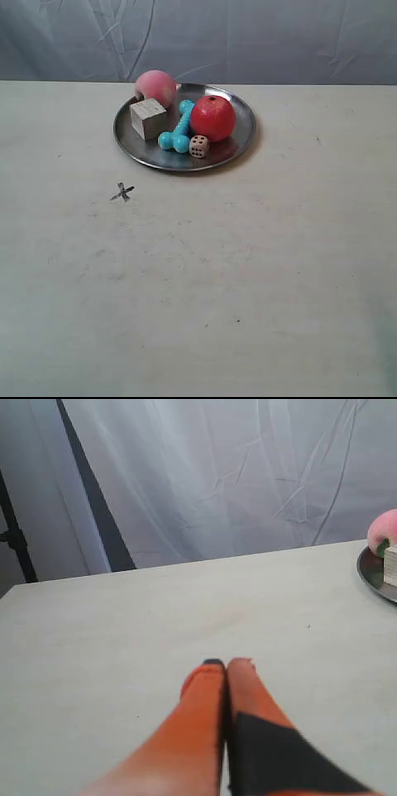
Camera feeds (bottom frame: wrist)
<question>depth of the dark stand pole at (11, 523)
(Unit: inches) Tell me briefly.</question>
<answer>Maybe 31.8 inches.</answer>
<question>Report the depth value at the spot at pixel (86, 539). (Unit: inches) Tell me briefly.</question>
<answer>About 42.5 inches.</answer>
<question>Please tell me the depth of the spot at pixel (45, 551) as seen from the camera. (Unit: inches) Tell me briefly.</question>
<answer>I'd say 43.8 inches.</answer>
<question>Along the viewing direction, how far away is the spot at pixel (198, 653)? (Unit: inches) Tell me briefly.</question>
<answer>The camera is 19.1 inches from the spot at pixel (198, 653).</answer>
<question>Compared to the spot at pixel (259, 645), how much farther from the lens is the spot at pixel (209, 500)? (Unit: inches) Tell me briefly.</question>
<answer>Roughly 13.0 inches farther from the camera.</answer>
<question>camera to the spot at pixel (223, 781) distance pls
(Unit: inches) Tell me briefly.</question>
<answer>The camera is 12.8 inches from the spot at pixel (223, 781).</answer>
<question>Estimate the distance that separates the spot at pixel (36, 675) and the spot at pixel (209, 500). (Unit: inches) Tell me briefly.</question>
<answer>Just about 18.4 inches.</answer>
